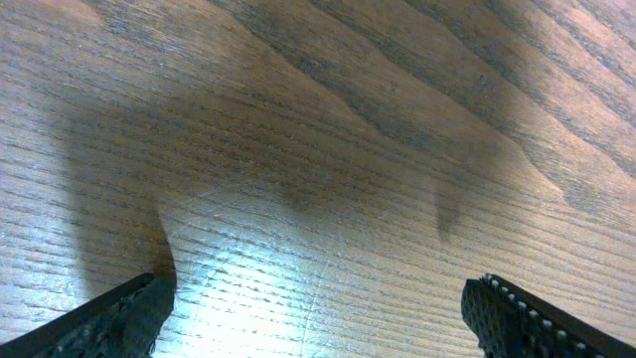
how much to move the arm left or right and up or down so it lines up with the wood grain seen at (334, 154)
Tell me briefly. Approximately 5 mm right and 35 mm up.
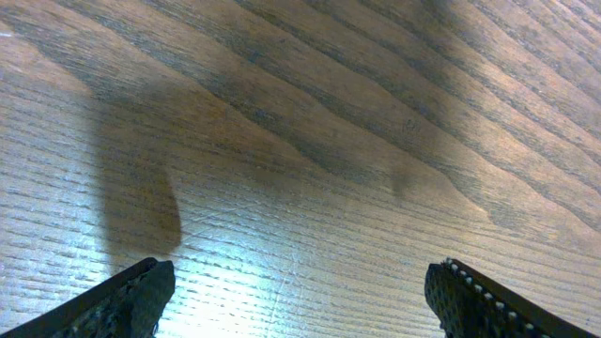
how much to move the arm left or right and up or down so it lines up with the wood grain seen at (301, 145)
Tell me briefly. Approximately 1 mm right and 31 mm up.
